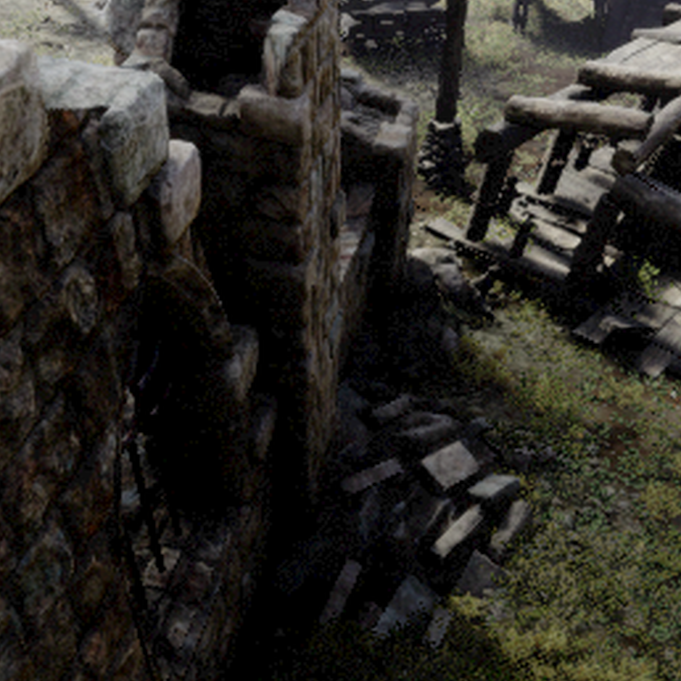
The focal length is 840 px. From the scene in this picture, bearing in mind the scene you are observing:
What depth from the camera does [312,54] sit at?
6.35 meters

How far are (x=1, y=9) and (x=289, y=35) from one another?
69.8ft

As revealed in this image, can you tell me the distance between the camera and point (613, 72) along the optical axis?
596 inches

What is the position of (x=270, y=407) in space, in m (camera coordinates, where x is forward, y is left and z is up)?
(7.55, 0.58, -0.63)

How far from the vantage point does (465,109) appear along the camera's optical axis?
2086 cm

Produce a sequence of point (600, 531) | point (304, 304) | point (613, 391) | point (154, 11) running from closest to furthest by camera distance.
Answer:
point (154, 11)
point (304, 304)
point (600, 531)
point (613, 391)

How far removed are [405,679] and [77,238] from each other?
224 inches

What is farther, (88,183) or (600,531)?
(600,531)

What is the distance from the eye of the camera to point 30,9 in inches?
966

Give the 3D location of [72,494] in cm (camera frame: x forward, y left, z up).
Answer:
(427, 129, -78)

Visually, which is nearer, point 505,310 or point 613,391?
point 613,391

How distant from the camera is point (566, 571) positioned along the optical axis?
926cm

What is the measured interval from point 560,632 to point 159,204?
19.3 feet

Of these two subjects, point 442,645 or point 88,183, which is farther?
point 442,645

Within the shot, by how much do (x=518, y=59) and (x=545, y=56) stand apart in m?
1.08

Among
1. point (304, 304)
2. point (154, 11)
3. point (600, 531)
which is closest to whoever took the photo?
point (154, 11)

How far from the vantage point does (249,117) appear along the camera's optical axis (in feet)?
20.5

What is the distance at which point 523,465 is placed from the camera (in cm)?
1066

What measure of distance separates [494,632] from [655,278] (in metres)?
8.81

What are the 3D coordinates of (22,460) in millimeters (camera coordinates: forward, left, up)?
(3779, 1336, -542)

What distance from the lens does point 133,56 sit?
6.57 m

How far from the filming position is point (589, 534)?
9.80 meters

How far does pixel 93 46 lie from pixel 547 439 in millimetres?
16673
